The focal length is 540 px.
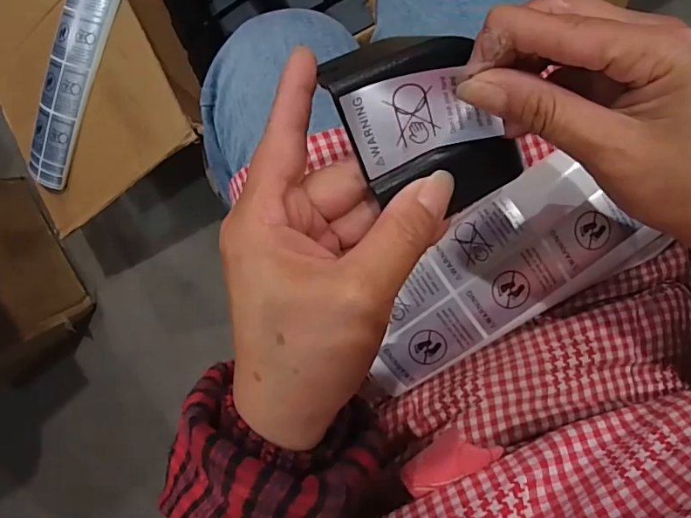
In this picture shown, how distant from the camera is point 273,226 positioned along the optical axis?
7.34 inches

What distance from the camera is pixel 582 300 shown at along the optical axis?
0.322 meters

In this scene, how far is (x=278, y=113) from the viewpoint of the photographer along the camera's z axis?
0.657ft

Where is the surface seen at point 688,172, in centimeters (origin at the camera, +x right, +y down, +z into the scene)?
(11.8, -3.2, 15.7)

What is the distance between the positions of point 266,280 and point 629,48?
0.147 m

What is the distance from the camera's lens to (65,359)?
900mm

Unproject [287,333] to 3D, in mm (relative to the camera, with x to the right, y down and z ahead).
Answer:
(-20, 25, 182)

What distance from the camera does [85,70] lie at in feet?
1.759

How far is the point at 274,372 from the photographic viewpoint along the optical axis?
0.184 meters

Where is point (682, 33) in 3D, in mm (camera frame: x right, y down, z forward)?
(111, -78, 142)

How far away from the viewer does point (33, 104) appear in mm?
565

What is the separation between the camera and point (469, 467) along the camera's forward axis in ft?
0.755

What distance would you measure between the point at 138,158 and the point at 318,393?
1.509 feet

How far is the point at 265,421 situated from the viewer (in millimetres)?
193

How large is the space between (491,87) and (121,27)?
49.8 cm

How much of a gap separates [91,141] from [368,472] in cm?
52.6
